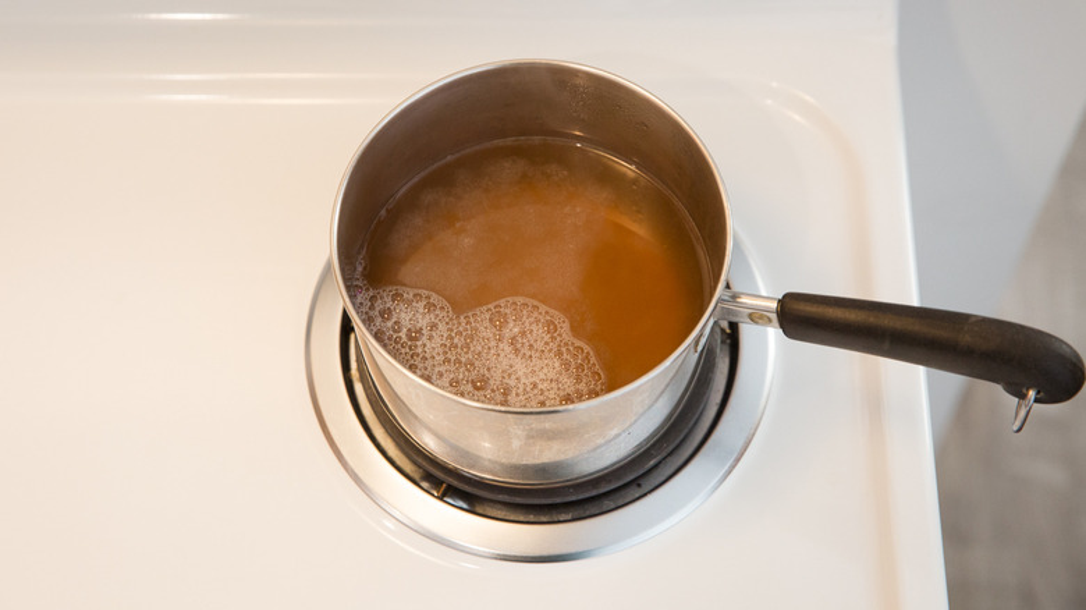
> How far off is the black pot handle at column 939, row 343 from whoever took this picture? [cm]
46.6 centimetres
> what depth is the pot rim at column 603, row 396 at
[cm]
46.4 centimetres
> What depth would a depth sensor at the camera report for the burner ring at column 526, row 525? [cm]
52.7 centimetres
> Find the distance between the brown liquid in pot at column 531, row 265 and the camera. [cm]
56.4 centimetres
